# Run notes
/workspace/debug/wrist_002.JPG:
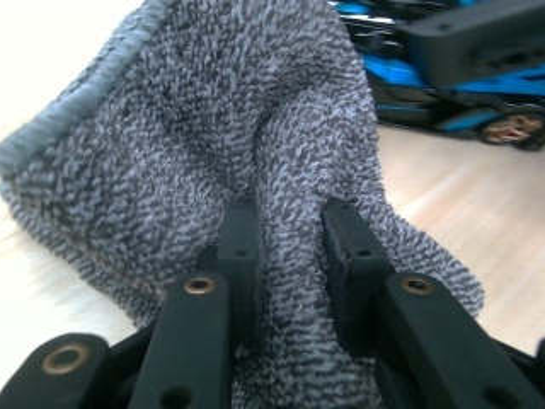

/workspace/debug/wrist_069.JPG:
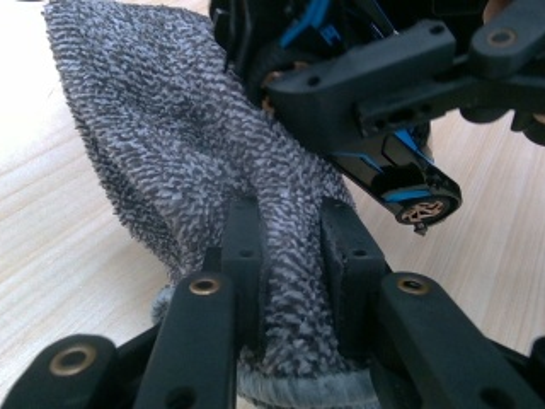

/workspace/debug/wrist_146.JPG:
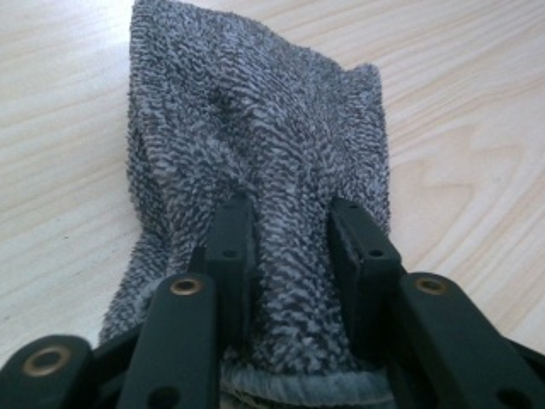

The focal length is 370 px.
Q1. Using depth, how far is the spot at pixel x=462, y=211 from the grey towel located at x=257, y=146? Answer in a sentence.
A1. It's about 106 mm.

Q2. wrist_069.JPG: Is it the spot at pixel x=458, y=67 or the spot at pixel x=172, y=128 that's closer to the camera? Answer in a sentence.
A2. That's the spot at pixel x=458, y=67.

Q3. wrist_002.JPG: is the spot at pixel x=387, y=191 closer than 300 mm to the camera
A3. yes

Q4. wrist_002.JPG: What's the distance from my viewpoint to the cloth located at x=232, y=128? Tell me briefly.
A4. Maybe 82 mm.

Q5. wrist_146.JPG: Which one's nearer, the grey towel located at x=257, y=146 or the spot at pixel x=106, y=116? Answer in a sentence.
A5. It looks like the grey towel located at x=257, y=146 is nearer.

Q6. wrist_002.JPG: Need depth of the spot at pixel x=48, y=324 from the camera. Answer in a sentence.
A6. It's about 98 mm away.

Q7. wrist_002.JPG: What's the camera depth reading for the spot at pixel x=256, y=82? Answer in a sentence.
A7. It's roughly 83 mm from the lens.

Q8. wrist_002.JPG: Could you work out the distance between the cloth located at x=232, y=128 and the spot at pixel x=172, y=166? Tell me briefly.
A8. Close to 16 mm.

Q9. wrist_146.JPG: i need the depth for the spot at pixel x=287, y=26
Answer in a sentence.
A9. It's roughly 198 mm from the lens.

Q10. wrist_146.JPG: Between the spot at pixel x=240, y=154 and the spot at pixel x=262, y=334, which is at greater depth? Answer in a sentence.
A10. I think the spot at pixel x=240, y=154.

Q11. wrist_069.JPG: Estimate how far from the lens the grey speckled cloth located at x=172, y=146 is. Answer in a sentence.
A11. I'd estimate 105 mm.

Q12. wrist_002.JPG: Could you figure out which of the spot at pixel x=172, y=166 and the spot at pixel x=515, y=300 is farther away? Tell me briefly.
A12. Farther: the spot at pixel x=515, y=300

